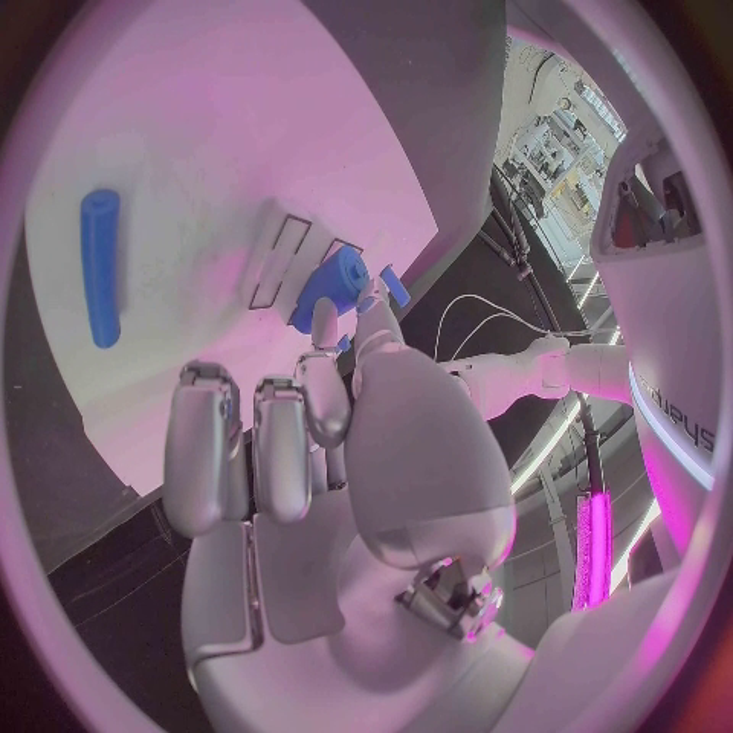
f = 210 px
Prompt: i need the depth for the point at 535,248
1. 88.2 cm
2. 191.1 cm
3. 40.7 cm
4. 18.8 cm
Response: 1

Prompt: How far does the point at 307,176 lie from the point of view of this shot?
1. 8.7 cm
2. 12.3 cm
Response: 1

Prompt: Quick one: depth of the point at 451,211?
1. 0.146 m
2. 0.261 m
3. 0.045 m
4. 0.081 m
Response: 2

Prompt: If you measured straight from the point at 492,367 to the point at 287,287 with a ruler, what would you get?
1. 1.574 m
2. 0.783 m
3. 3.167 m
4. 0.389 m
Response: 4

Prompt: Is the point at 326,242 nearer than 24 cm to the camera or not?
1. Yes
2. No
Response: 1

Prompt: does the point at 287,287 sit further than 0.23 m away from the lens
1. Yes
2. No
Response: 2

